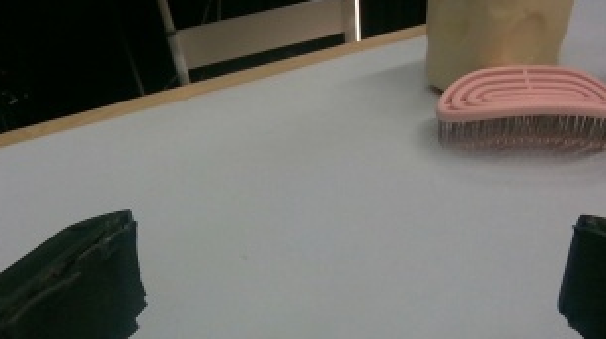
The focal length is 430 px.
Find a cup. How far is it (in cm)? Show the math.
Location: (496, 16)
Edges: (427, 33), (565, 33)
Size in the image = 565 - 427 = 138 px
Physical size ~ 9.9 cm
Distance = focal length * physical size / size in the image = 430 * 9.9 / 138 = 30.8 cm
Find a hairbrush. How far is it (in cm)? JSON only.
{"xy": [520, 105], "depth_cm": 26.0}
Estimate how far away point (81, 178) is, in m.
0.31
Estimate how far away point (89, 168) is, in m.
0.32
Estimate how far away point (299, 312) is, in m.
0.19
